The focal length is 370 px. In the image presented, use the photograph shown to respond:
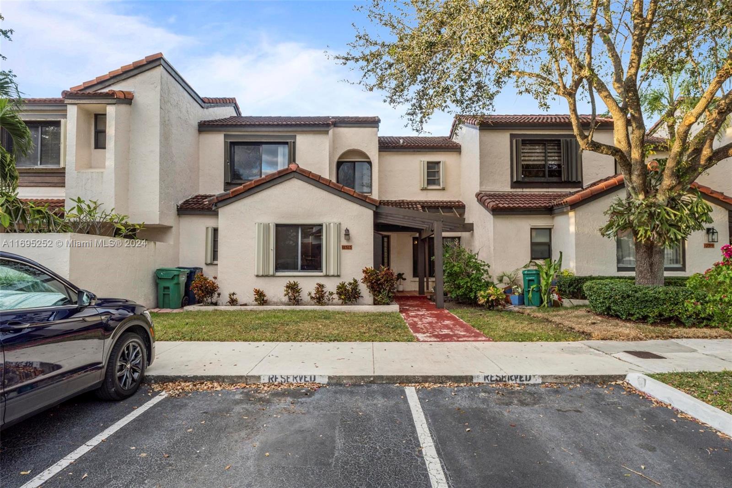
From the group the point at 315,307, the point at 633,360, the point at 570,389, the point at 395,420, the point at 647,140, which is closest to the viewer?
the point at 395,420

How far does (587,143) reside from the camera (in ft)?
29.8

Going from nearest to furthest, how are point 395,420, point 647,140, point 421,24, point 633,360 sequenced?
point 395,420
point 633,360
point 421,24
point 647,140

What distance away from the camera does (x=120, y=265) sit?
963cm

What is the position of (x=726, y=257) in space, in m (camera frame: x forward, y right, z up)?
(5.14, 4.95, -0.18)

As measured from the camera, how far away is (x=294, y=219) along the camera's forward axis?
10977 millimetres

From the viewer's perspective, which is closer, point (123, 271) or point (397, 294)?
point (123, 271)

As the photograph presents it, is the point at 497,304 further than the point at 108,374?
Yes

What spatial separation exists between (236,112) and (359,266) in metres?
11.2

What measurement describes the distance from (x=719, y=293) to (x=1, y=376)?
315 inches

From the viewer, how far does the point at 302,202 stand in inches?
433

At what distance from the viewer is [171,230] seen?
12523 mm

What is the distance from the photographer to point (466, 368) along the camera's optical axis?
5.46 metres

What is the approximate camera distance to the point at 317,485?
285 centimetres

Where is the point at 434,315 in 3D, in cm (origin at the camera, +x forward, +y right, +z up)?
(1009, 184, -193)

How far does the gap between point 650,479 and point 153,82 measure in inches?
567

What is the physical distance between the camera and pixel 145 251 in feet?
35.3

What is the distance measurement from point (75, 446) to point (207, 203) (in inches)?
417

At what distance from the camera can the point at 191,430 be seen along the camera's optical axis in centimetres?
373

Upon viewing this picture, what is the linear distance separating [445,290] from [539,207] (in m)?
4.10

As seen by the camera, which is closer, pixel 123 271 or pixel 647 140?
pixel 123 271

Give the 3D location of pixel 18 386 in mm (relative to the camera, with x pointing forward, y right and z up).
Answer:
(3068, -2848, -1164)

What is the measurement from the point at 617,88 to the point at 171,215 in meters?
13.2
